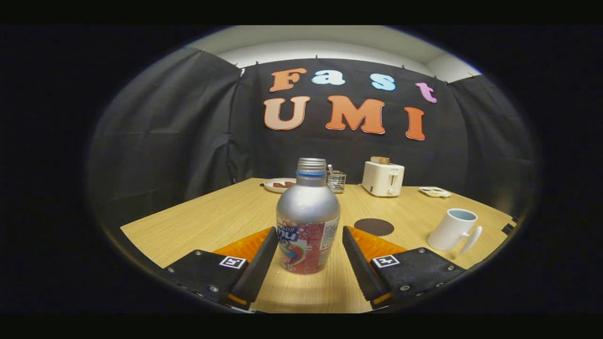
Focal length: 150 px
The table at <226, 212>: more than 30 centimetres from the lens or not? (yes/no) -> yes
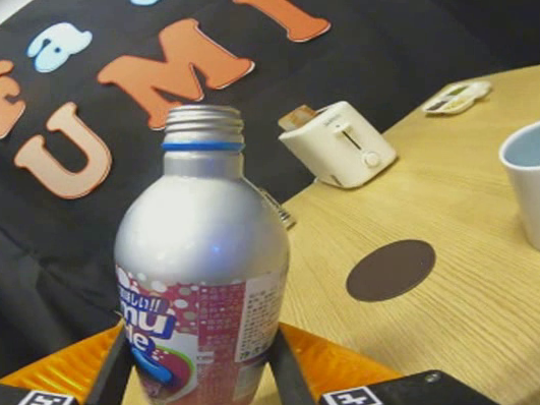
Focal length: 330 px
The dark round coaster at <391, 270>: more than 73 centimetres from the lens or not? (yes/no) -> no
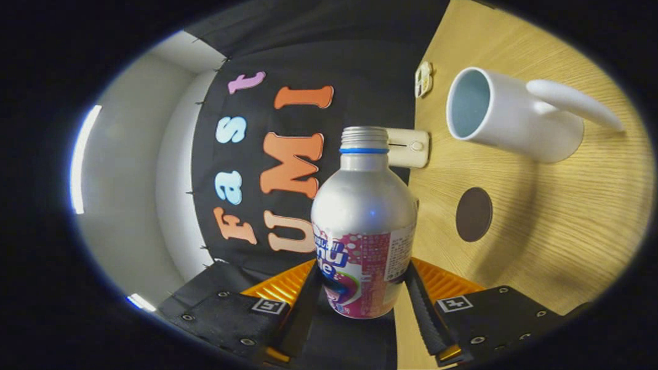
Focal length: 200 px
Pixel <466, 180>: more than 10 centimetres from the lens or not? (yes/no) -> yes
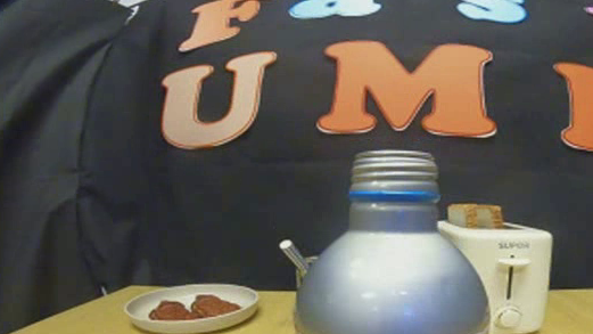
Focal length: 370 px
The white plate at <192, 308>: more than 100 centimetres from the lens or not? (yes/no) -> no
